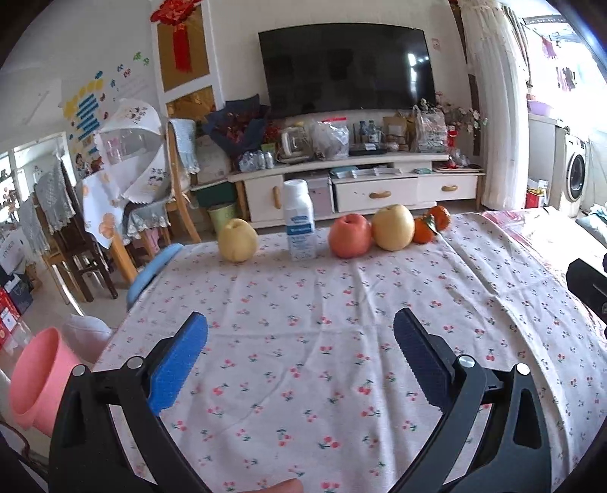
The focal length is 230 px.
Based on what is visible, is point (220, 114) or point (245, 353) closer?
point (245, 353)

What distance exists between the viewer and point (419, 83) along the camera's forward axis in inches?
47.50

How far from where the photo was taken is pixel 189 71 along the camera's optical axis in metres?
1.223

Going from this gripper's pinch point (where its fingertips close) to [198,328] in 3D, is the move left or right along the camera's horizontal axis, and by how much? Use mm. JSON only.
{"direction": "left", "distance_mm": 47}

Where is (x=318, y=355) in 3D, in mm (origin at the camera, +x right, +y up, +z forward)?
(21, -119, 237)

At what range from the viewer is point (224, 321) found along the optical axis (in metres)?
0.305

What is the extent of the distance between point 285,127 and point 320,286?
1.413 meters

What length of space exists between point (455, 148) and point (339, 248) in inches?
59.29

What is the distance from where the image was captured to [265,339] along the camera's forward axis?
10.53 inches

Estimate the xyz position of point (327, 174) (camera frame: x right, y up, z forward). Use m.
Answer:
(0.166, 0.447, 1.367)

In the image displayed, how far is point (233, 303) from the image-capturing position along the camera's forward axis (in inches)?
13.20

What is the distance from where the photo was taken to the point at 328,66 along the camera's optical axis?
3.956 ft

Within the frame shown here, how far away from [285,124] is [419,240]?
137.2cm

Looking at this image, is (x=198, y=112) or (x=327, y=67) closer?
(x=327, y=67)

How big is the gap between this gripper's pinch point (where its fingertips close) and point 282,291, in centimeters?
21.8

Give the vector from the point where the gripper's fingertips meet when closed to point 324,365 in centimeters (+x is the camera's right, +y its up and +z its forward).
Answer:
(2.6, -9.1, 9.4)

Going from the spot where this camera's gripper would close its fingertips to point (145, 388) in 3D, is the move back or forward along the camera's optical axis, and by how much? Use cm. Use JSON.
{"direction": "back", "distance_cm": 7.6}

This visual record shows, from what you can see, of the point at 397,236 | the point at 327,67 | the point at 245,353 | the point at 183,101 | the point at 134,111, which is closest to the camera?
the point at 245,353

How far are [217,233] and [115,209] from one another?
0.765m

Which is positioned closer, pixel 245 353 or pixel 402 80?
pixel 245 353

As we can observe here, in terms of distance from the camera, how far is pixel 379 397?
7.03 inches

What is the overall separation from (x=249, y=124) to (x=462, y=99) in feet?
5.451

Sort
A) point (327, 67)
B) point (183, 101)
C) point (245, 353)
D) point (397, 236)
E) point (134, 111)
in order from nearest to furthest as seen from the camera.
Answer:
point (245, 353) → point (397, 236) → point (134, 111) → point (327, 67) → point (183, 101)

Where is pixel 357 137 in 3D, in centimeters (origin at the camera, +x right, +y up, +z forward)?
(40.2, 77.1, 147.5)

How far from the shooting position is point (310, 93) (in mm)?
1310

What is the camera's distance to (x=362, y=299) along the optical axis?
30.4cm

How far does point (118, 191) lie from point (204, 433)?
4.259 ft
